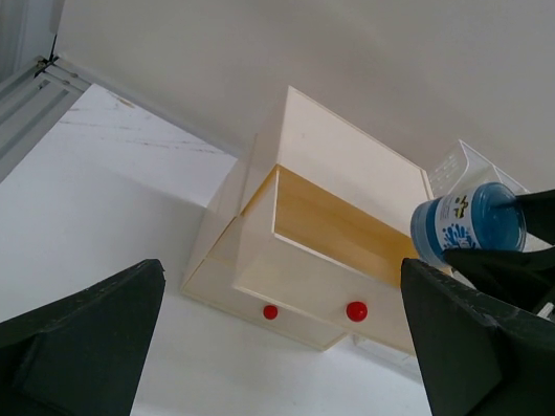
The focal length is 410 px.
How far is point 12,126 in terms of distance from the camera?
56.5 centimetres

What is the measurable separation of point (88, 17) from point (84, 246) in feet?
1.27

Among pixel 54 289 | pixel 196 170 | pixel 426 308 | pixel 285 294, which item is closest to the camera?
pixel 426 308

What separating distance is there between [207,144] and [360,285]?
0.49m

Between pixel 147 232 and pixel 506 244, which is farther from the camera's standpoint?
pixel 147 232

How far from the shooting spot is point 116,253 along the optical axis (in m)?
0.51

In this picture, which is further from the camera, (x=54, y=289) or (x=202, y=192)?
(x=202, y=192)

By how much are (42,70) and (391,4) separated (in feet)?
1.83

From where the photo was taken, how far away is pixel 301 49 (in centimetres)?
66.1

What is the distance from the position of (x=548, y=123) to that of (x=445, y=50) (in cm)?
24.2

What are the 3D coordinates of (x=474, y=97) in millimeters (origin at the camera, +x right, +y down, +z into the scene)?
(336, -187, 686)

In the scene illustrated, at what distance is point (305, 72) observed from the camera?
685mm

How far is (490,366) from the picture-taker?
0.253 ft

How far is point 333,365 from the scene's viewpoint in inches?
22.60

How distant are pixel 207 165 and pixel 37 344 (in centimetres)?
64.7

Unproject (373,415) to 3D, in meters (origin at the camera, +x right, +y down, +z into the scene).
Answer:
(0.133, 0.289, 0.552)

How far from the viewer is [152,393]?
1.385ft

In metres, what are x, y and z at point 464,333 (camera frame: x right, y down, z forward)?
(0.042, 0.028, 0.090)

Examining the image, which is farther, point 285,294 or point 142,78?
point 142,78

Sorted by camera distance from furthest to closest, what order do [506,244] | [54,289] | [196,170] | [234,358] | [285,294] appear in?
[196,170], [234,358], [54,289], [285,294], [506,244]

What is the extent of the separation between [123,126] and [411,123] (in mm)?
488

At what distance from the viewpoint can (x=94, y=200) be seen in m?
0.54

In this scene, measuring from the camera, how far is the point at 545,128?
2.327 ft
